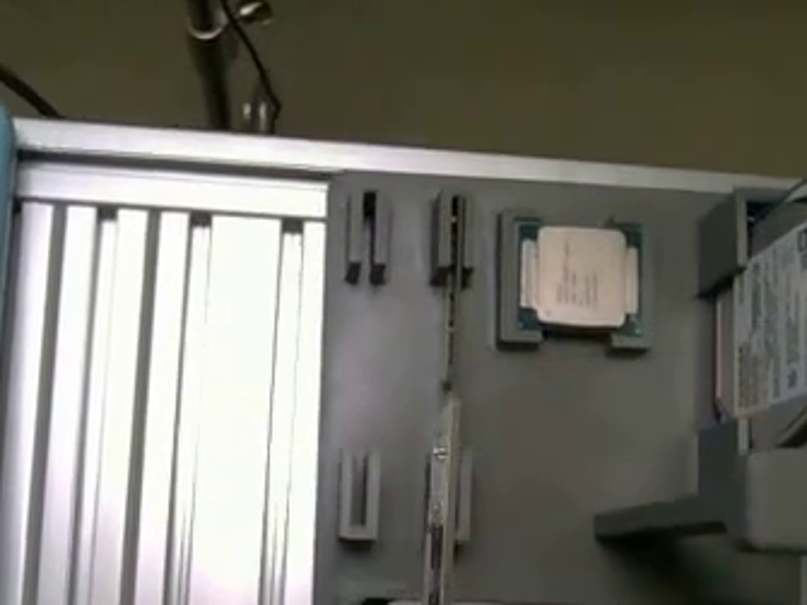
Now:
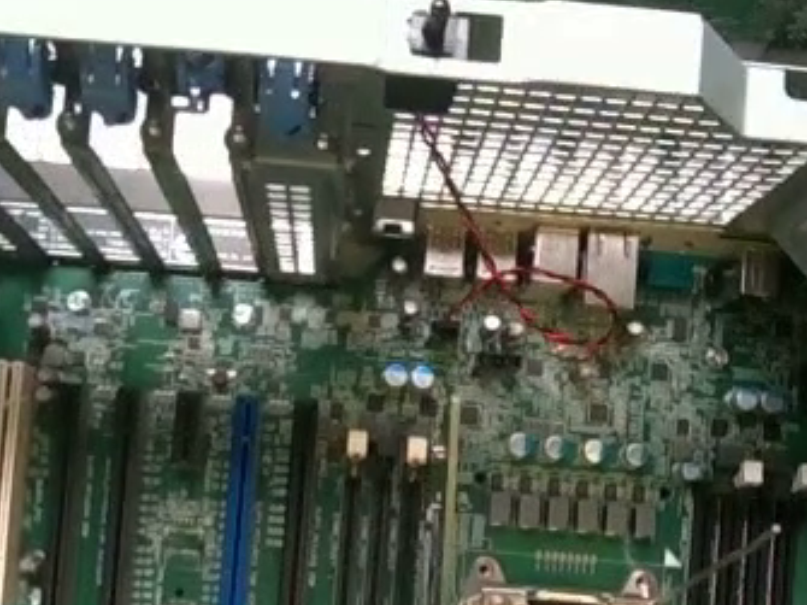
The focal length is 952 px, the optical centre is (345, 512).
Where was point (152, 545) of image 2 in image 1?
out of view
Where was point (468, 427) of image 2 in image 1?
out of view
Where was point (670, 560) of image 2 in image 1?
out of view
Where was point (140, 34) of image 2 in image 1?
out of view
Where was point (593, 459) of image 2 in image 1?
out of view
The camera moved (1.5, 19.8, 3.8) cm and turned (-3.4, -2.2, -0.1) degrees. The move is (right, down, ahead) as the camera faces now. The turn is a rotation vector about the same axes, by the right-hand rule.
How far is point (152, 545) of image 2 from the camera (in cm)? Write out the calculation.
In image 1: out of view, so can't triangulate
Estimated depth ≈ 33.6 cm
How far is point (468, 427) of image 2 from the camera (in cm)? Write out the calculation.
In image 1: out of view, so can't triangulate
Estimated depth ≈ 33.9 cm
